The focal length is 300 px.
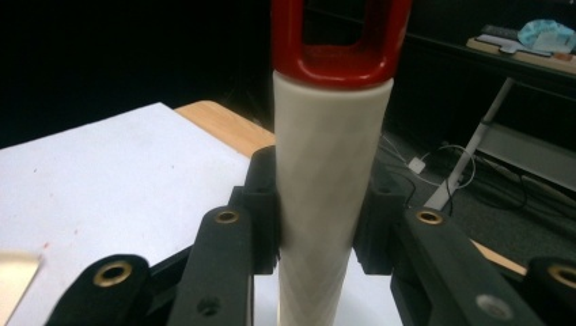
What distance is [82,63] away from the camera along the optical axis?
939 mm

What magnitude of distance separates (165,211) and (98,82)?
922 millimetres

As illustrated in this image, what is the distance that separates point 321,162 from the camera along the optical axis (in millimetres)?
67

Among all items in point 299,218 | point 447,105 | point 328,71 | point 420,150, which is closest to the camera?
point 328,71

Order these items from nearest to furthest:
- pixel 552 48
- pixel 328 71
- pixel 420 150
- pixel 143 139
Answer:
pixel 328 71, pixel 143 139, pixel 552 48, pixel 420 150

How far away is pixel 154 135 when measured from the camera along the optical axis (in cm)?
42.3

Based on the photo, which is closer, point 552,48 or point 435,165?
point 552,48

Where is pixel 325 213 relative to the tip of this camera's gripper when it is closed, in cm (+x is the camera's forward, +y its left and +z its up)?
(-3.7, -0.1, -0.7)

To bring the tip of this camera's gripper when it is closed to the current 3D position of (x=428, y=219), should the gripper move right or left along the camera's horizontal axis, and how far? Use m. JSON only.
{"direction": "right", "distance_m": 0.026}

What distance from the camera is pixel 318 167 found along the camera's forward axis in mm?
68

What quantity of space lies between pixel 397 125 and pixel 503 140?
60.9cm

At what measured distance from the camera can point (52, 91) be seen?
909 millimetres

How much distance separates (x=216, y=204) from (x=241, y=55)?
1.180 m

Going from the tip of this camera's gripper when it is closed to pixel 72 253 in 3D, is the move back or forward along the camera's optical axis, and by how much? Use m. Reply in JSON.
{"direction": "forward", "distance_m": 0.147}

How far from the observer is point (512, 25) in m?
1.254

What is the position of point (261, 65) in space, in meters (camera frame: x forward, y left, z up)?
(1.384, 0.122, 0.454)

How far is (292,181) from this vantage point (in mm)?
73

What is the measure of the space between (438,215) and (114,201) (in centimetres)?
33.0

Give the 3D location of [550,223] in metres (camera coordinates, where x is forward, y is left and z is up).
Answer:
(1.395, -1.253, -0.289)

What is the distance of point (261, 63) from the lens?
1376 mm

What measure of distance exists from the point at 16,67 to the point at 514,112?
1.769 m

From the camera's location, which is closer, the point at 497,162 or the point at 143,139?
the point at 143,139

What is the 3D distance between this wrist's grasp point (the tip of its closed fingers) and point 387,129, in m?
1.916

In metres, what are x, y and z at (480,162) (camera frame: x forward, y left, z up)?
(1.676, -1.100, 0.002)

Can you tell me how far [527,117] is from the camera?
1219 millimetres

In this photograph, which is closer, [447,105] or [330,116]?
[330,116]

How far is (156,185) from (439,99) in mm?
1552
